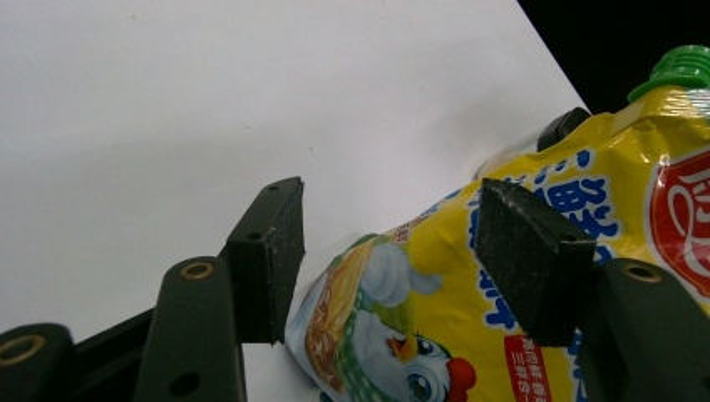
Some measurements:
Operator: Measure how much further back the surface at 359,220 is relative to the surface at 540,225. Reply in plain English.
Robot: The camera's distance to the surface at 359,220 is greater than its distance to the surface at 540,225 by 17.5 centimeters.
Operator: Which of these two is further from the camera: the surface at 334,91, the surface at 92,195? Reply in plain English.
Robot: Seen from the camera, of the surface at 334,91 and the surface at 92,195 the further one is the surface at 334,91.
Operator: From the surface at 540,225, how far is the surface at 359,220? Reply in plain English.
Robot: The vector from the surface at 540,225 to the surface at 359,220 has a length of 17.9 centimeters.
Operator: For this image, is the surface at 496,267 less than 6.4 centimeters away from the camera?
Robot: Nope
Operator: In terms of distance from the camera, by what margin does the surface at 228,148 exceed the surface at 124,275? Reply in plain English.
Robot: In this image, the surface at 228,148 is behind the surface at 124,275 by roughly 5.1 centimeters.
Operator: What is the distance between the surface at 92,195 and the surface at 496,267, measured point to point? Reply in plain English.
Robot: The 3D distance between the surface at 92,195 and the surface at 496,267 comes to 18.0 centimeters.
